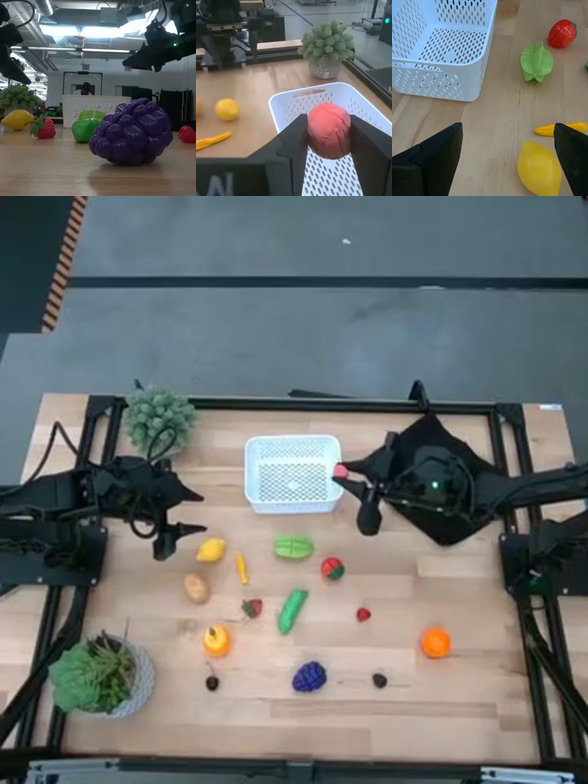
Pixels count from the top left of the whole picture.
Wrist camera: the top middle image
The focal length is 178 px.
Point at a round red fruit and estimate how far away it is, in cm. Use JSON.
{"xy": [329, 130], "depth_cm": 9.4}
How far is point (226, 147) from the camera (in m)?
0.308
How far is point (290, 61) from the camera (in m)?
0.590
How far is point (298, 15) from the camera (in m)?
4.268
